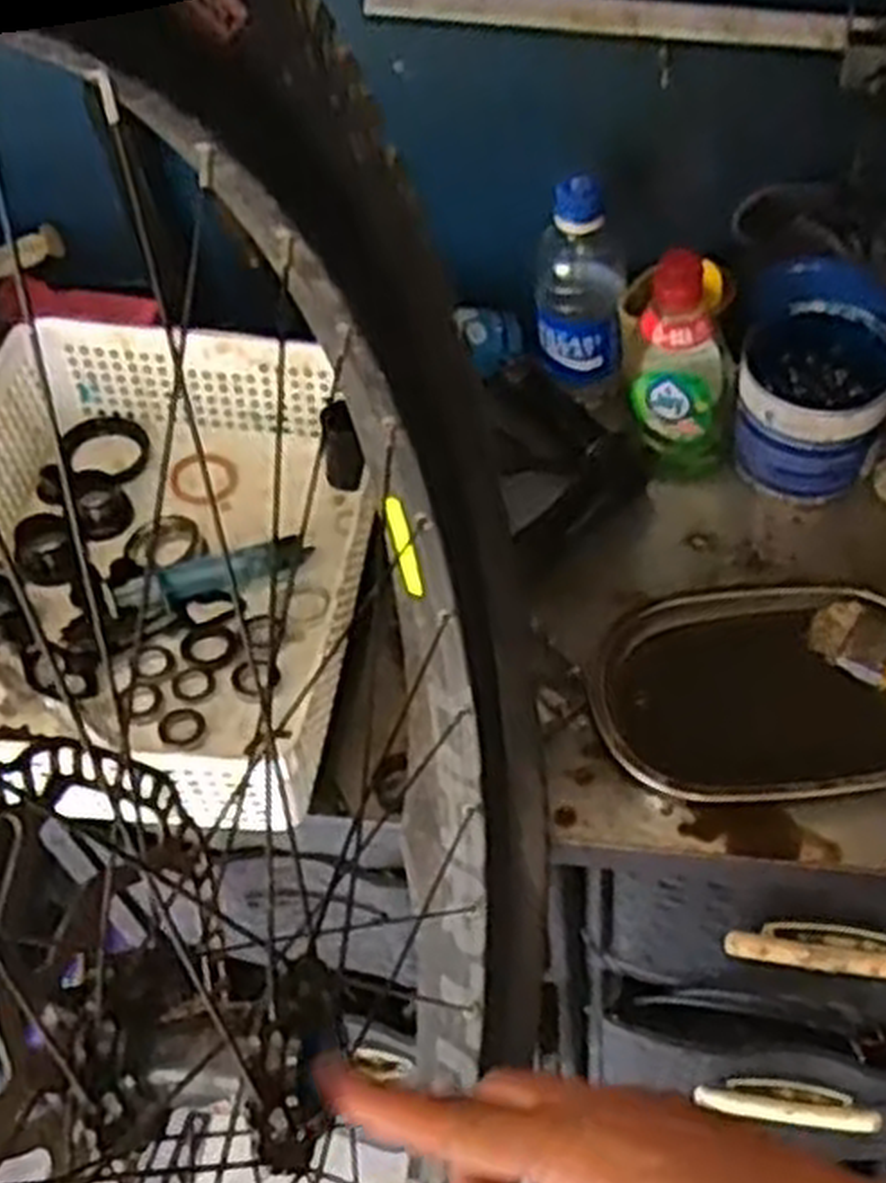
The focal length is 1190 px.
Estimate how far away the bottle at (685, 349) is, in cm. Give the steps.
Opposite edges: (670, 249), (687, 477)
Actual size ≈ 15.3 cm
Size in the image = √((687 - 670)² + (477 - 249)²) = 229 px
Depth = focal length · actual size / size in the image = 1190 · 15.3 / 229 = 79.5 cm
